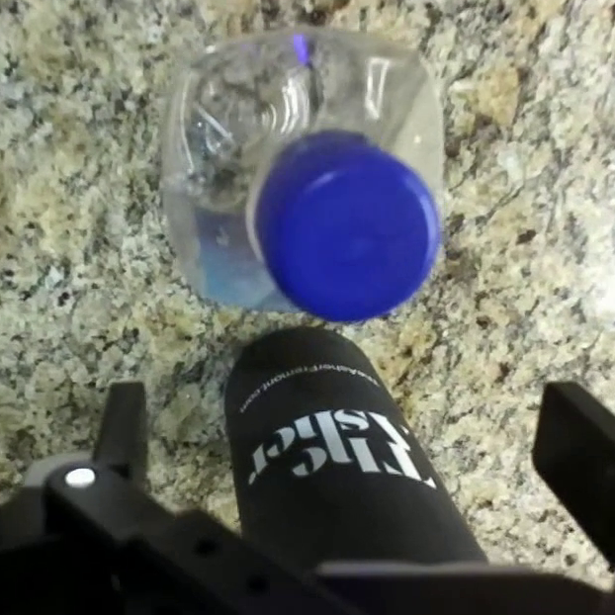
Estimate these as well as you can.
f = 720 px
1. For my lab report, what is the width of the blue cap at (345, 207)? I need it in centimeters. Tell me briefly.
Around 3 cm across.
